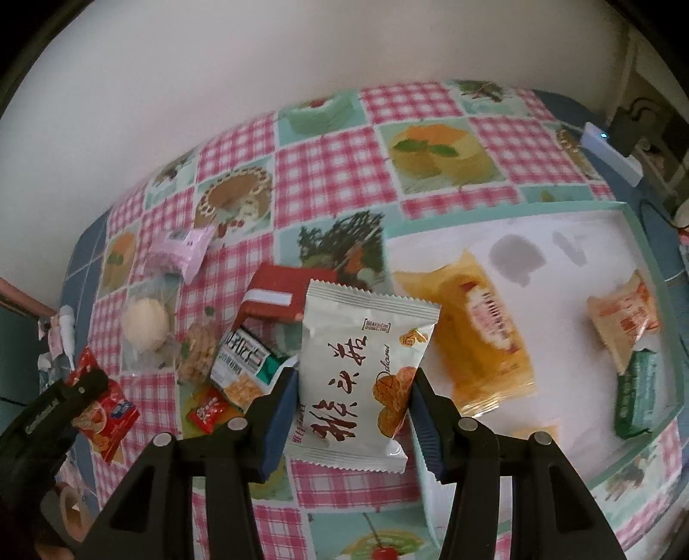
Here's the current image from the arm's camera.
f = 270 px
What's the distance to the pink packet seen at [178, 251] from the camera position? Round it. 9 inches.
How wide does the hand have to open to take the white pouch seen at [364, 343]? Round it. 2 inches.
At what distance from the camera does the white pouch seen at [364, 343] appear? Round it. 4 inches.
